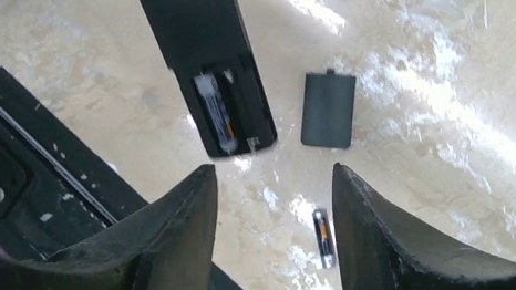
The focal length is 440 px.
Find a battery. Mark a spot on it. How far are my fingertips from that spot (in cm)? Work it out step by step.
Where the fingertips would meet: pixel (273, 174), depth ≈ 14.9 cm
Battery: pixel (327, 250), depth ≈ 33.2 cm
Forward = object depth - fingertip depth = 33.2 - 14.9 = 18.3 cm
Right of the fingertips ≈ 3.9 cm
Down from the fingertips ≈ 8.0 cm
Total distance = √(forward² + right² + down²) = √(18.3² + 3.9² + 8.0²) = 20.3 cm
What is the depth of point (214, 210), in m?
0.142
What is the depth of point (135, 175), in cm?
37.2
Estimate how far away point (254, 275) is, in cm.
34.5
